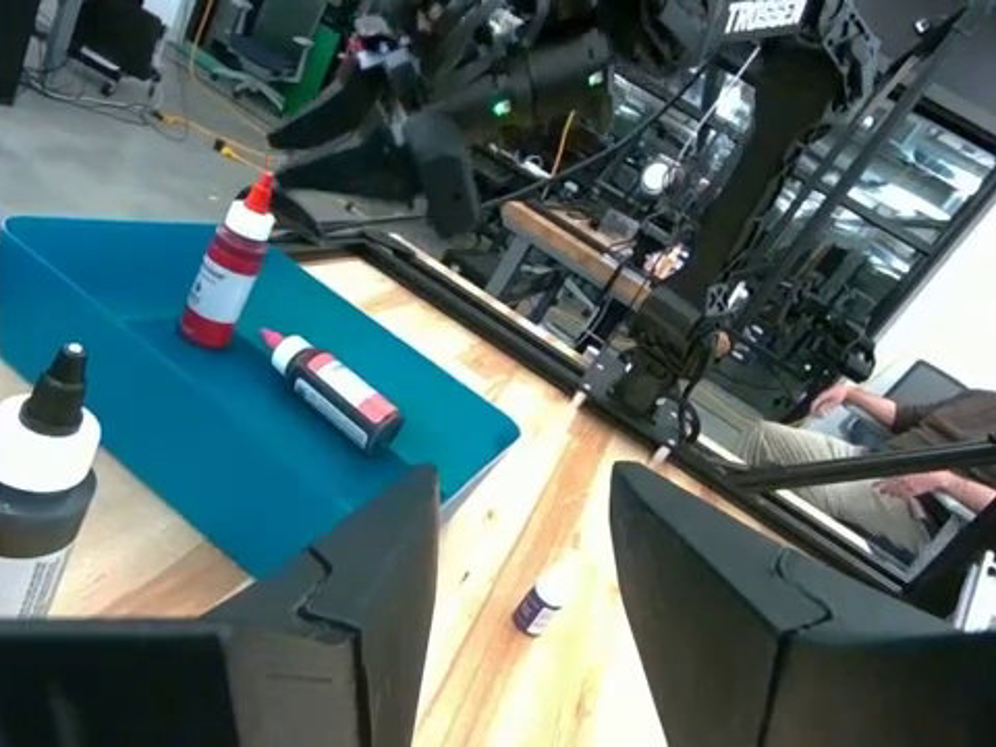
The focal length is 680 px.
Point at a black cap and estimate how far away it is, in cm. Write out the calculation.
Location: (52, 407)
Opposite edges: (51, 435), (55, 358)
Size in the image = √((55 - 51)² + (435 - 358)²) = 77 px
Actual size ≈ 2.1 cm
Distance = focal length · actual size / size in the image = 680 · 2.1 / 77 = 18.5 cm
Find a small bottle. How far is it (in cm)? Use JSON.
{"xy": [23, 488], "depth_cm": 17.9}
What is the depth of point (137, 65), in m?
3.528
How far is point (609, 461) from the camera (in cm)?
64.7
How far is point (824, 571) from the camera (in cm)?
6.8
